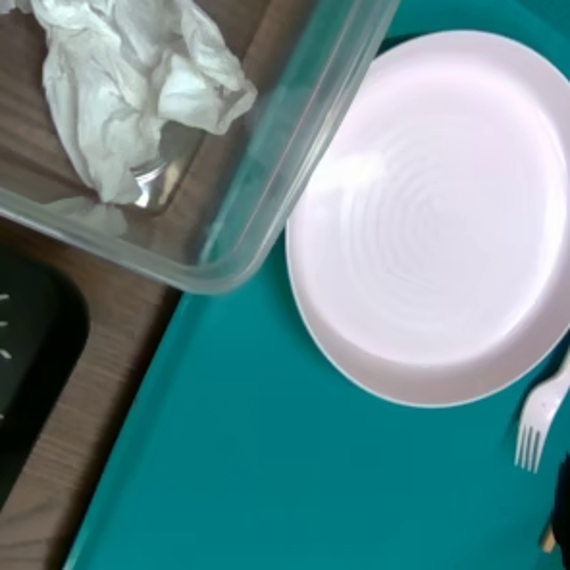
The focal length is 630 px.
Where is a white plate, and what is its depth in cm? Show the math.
Pixel: (447, 222)
Edges: (367, 390), (544, 59)
Size in pixels = √((544 - 367)² + (390 - 59)²) = 375 px
Real size ≈ 18.8 cm
Depth = focal length × real size / size in pixels = 630 × 18.8 / 375 = 31.6 cm
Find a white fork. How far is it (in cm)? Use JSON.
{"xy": [547, 395], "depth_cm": 36.3}
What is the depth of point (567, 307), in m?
0.34
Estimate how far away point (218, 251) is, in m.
0.20
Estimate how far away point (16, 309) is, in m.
0.27
